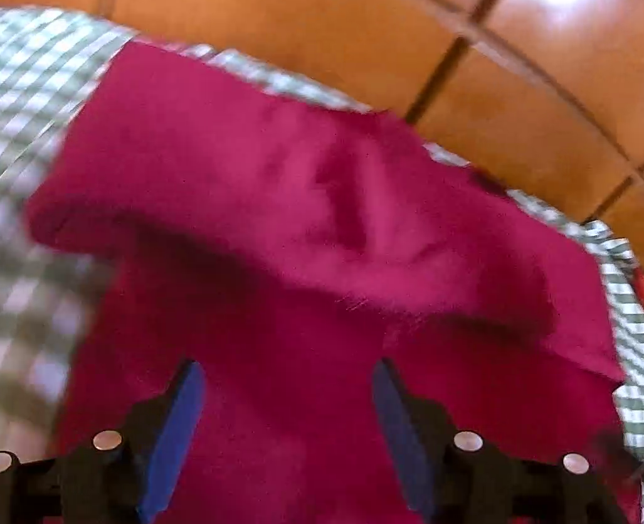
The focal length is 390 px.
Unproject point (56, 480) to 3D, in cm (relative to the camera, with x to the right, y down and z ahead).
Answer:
(-5.5, 4.6, 5.7)

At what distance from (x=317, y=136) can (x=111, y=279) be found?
14.1 cm

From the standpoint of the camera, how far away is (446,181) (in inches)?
10.42

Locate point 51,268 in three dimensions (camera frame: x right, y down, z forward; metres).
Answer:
(-0.120, 0.002, 0.142)

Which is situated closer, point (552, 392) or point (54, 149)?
point (54, 149)

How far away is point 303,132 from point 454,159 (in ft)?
0.868

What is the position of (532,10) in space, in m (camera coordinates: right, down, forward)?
(0.248, -0.285, 0.322)

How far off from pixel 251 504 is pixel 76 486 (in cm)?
8.0

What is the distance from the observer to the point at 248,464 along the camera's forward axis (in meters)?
0.124

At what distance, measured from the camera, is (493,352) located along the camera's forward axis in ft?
0.735

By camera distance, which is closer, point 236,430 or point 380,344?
point 236,430

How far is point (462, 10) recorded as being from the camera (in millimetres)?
337

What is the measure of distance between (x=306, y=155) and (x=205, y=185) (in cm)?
6.7

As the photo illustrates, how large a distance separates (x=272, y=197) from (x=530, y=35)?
0.397 meters

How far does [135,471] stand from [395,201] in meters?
0.193

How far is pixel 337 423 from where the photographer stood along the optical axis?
14.9cm

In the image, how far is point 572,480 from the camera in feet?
0.189

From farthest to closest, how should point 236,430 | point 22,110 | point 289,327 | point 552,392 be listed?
point 552,392
point 22,110
point 289,327
point 236,430

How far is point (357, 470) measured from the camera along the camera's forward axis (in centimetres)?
14.0

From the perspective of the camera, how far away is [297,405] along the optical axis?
146 millimetres

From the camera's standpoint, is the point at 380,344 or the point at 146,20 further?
the point at 146,20

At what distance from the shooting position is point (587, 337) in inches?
11.08

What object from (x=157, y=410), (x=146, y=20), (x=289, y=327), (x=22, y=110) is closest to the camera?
(x=157, y=410)
